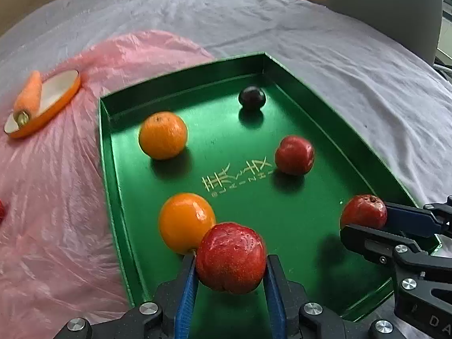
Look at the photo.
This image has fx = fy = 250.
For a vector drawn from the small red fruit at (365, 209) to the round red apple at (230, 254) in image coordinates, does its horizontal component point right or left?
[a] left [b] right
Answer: [a] left
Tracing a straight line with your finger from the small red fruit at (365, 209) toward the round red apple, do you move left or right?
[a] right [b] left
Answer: [b] left
